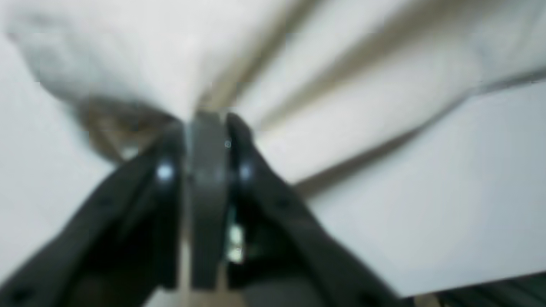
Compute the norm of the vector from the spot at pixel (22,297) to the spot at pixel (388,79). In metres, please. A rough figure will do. 0.15 metres or so.
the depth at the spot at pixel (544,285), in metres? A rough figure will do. Close to 0.38 metres.
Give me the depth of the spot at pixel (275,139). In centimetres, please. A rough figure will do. 16 centimetres, roughly.
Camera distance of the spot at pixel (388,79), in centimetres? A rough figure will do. Estimated at 17 centimetres.
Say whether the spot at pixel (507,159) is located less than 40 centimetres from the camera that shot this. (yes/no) yes
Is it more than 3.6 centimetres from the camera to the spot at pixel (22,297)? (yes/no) yes
